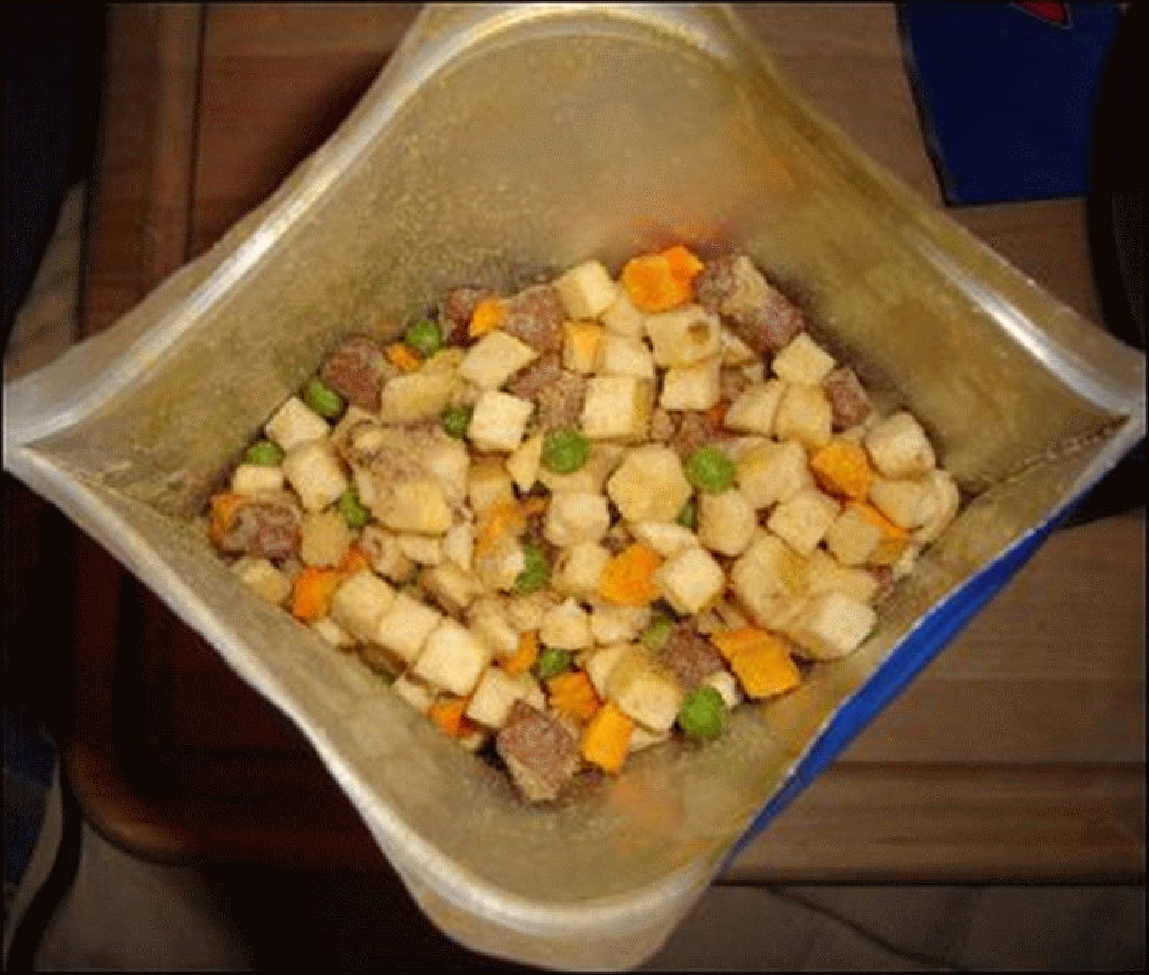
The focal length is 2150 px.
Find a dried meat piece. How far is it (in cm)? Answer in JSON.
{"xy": [747, 303], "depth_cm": 40.1}
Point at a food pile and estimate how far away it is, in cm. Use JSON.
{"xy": [588, 509], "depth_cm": 39.3}
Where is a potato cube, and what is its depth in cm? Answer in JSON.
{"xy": [649, 484], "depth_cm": 39.6}
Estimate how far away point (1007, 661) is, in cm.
45.6
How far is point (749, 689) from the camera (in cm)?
38.7
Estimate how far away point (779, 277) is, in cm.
40.7
